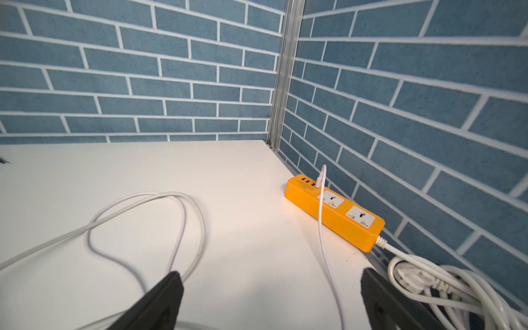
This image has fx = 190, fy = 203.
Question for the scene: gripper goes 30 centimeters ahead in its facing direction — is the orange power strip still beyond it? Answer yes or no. no
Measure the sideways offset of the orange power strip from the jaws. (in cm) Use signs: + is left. -12.5
